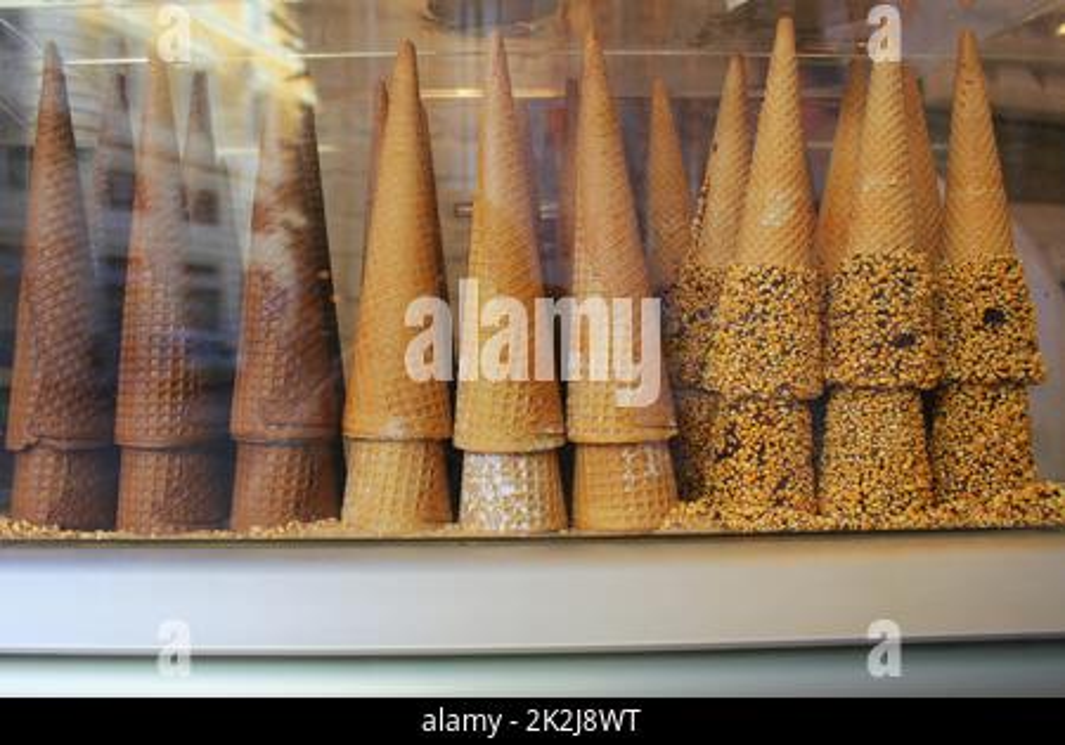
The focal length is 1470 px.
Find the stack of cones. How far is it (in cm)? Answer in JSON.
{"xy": [614, 275], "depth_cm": 61.2}
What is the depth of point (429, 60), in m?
0.71
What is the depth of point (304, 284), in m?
0.63
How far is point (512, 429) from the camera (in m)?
0.60
